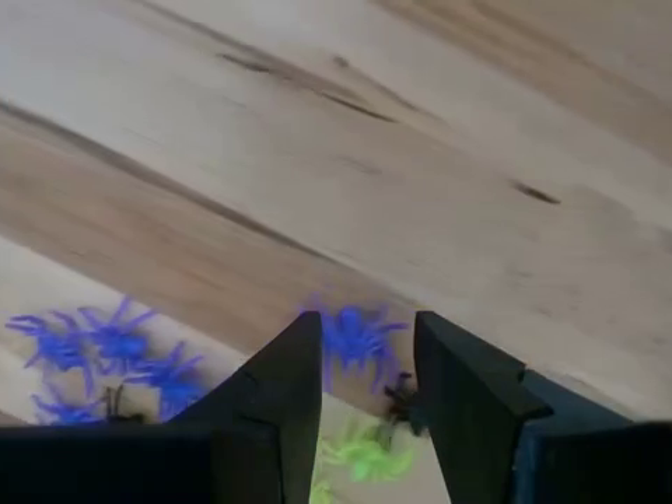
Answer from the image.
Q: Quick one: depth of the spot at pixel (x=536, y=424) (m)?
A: It's roughly 0.058 meters from the lens.
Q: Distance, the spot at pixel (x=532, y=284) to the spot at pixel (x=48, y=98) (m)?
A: My estimate is 0.123 meters.
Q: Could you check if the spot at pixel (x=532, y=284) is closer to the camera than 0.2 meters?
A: yes
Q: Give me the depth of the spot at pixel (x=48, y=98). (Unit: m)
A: 0.107 meters or so.
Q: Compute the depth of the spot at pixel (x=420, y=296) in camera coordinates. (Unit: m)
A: Around 0.113 meters.
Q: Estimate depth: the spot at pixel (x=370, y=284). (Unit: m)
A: Around 0.114 meters.
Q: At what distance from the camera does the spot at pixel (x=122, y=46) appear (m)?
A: Somewhere near 0.098 meters.
